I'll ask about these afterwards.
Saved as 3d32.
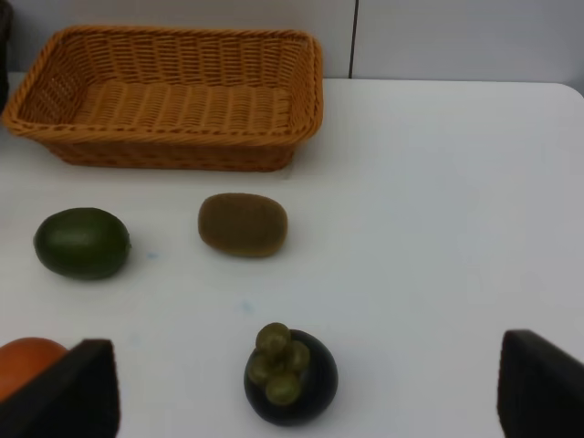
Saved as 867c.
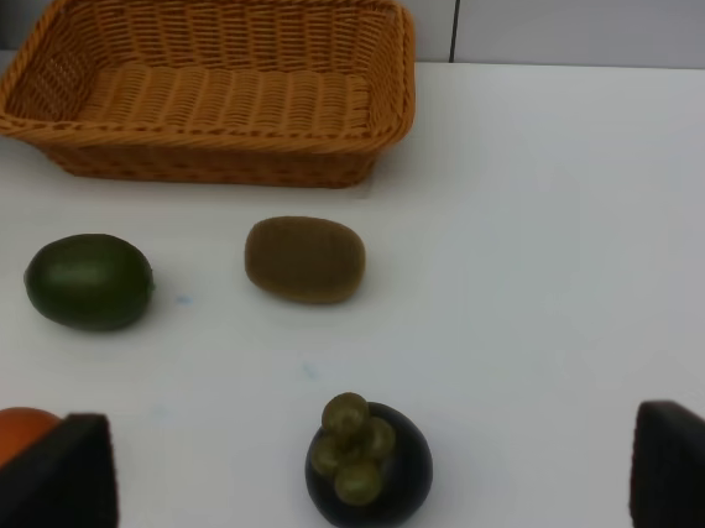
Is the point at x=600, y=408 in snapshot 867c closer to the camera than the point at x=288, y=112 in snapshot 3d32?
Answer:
yes
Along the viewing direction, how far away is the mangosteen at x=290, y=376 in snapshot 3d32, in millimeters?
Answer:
346 mm
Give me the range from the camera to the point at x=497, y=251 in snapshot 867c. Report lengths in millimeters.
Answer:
501 mm
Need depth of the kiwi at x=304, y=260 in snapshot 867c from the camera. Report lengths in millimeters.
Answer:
456 mm
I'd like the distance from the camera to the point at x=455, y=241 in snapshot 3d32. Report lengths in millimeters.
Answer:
481 mm
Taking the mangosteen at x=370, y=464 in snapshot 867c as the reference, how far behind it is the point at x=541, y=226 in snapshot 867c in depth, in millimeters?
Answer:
167 mm
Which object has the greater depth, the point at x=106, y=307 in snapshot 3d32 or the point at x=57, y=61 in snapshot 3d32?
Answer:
the point at x=57, y=61 in snapshot 3d32
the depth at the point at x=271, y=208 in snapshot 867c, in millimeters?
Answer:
533 mm
